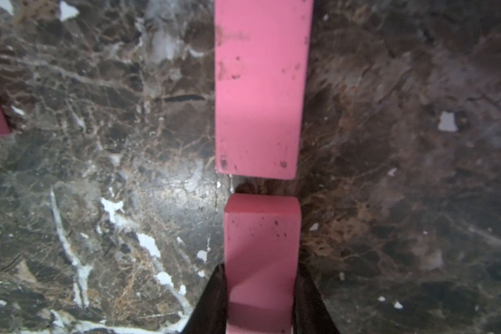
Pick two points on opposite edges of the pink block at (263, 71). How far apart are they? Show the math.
Real size: about 2.8 cm
Endpoints: (215, 69), (305, 74)
Size in the image = sqrt((305 - 215)^2 + (74 - 69)^2) = 90 px
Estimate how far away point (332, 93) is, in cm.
7.5
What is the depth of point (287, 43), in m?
0.060
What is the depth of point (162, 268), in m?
0.106
